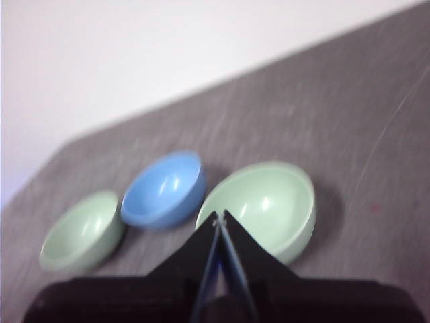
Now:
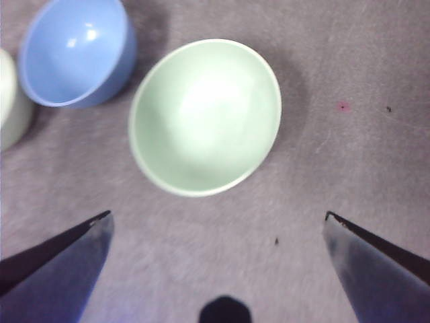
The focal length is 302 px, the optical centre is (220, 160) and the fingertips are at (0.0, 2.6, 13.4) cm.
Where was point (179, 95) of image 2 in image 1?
[235, 210]
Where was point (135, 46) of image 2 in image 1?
[203, 189]
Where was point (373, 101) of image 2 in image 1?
[399, 201]
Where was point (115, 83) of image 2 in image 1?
[187, 208]
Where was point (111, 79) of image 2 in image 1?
[184, 202]
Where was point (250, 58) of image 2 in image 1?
[290, 177]
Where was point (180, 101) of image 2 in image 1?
[238, 212]
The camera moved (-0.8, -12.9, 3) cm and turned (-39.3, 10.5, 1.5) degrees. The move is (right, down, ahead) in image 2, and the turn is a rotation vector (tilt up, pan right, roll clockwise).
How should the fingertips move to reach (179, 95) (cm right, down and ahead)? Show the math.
In image 1: (235, 210)
Lens distortion: small
Corrected for the turn = (235, 210) rotated by (39.3, -10.5, -1.5) degrees = (174, -15)
Disparity in y = -15 - 95 = -110 px
Pixels from centre = -15 - 160 = -175 px
Depth = (focal length · move down - pixels from centre · move ahead) / disparity = (302 · (-12.9) - (-175) · 3) / (-110) = (-3895.8 - (-525)) / (-110) = -3370.8 / (-110) = 30.6 cm
Right of the camera = (x - centre x) · depth / focal length = (179 - 220) · 30.6 / 302 = -4.2 cm
Down from the camera = (y - centre y) · depth / focal length = (95 - 160) · 30.6 / 302 = -6.6 cm
From the fingertips = (right, down, depth) - fingertips = (-4.2, -6.6, 30.6) - (0.0, 2.6, 13.4) = (-4.2, -9.2, 17.2) cm
If I closed now, would that point be between the fingertips? no
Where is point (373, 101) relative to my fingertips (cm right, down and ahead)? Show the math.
In image 1: (399, 201)
Lens distortion: small
Corrected for the turn = (399, 201) rotated by (39.3, -10.5, -1.5) degrees = (349, -24)
Disparity in y = -24 - 101 = -125 px
Pixels from centre = -24 - 160 = -184 px
Depth = (focal length · move down - pixels from centre · move ahead) / disparity = (302 · (-12.9) - (-184) · 3) / (-125) = (-3895.8 - (-552)) / (-125) = -3343.8 / (-125) = 26.8 cm
Right of the camera ≈ 13.4 cm
Down from the camera ≈ -5.2 cm
From the fingertips = (right, down, depth) - fingertips = (13.4, -5.2, 26.8) - (0.0, 2.6, 13.4) = (13.4, -7.8, 13.4) cm
If I closed now, would that point be between the fingertips? no
